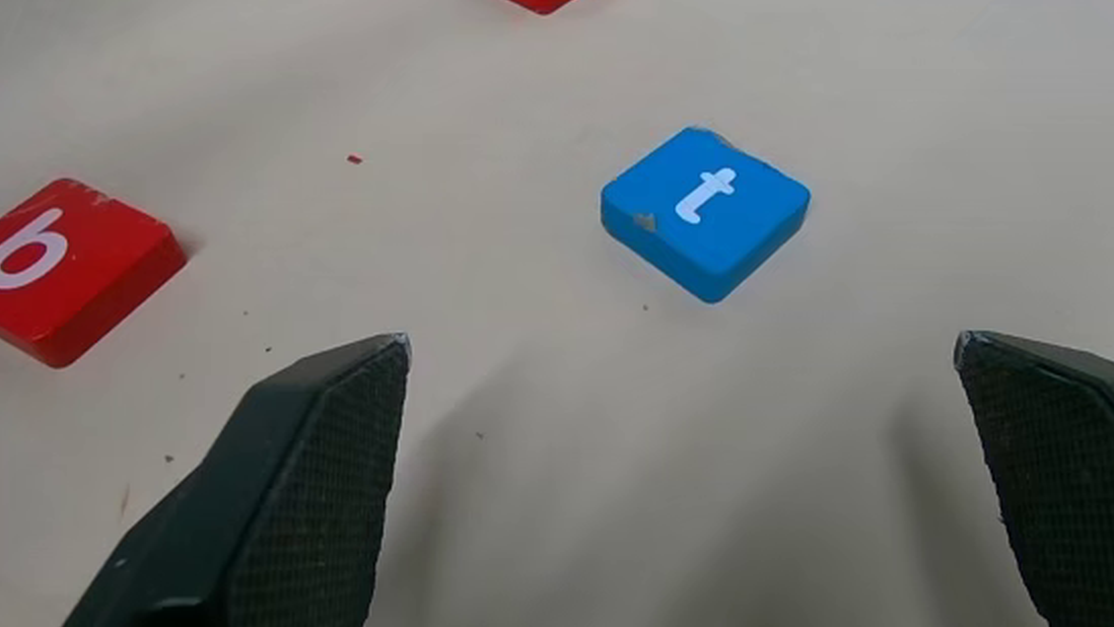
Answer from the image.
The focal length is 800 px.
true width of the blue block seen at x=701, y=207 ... 0.030 m
